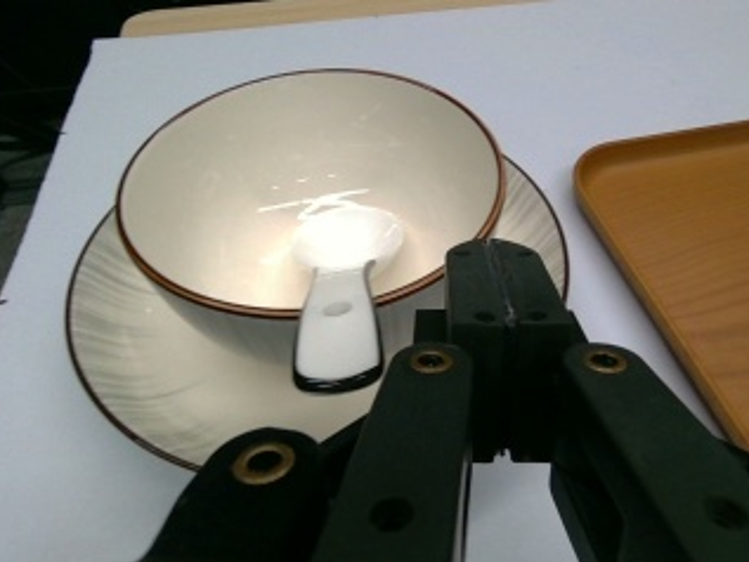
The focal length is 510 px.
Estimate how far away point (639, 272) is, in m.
0.220
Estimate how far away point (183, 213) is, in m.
0.166
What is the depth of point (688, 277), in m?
0.219
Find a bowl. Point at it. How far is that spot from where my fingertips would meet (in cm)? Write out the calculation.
Where the fingertips would meet: at (499, 292), depth ~ 11.2 cm
Bowl: at (308, 142), depth ~ 19.9 cm
Forward = object depth - fingertip depth = 19.9 - 11.2 = 8.7 cm
Right of the fingertips ~ -6.6 cm
Down from the fingertips ~ -5.7 cm
Straight-line distance = sqrt(forward**2 + right**2 + down**2) = sqrt(8.7**2 + (-6.6)**2 + (-5.7)**2) = 12.3 cm
